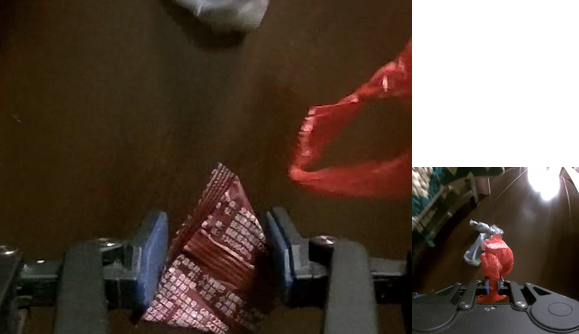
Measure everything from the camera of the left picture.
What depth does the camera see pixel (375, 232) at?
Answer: Around 12.9 in
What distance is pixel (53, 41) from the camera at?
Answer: Around 10.9 in
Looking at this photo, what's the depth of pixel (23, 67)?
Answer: Around 10.7 in
